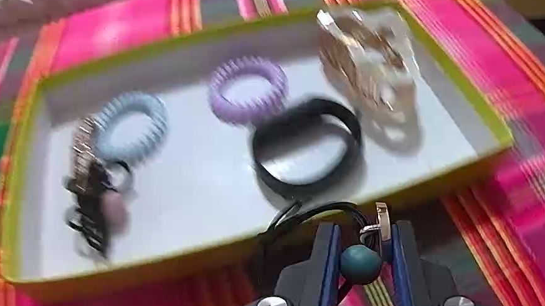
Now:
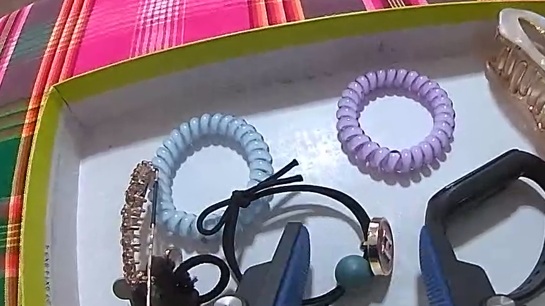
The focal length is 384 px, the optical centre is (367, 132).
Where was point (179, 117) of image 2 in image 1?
[114, 96]
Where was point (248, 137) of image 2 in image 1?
[155, 105]
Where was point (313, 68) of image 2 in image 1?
[197, 62]
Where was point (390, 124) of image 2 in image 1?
[243, 93]
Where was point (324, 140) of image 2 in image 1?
[200, 104]
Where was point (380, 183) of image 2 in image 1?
[231, 126]
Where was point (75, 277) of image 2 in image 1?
[43, 194]
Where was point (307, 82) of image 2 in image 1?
[194, 72]
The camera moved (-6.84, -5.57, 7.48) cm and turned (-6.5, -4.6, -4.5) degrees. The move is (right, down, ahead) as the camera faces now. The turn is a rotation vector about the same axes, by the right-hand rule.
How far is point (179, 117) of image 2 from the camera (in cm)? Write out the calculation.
Match in image 1: (114, 96)
Lens distortion: too large to triangulate
Estimated depth ≈ 15.7 cm
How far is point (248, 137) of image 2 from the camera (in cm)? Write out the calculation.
Match in image 1: (155, 105)
Lens distortion: too large to triangulate
Estimated depth ≈ 14.9 cm
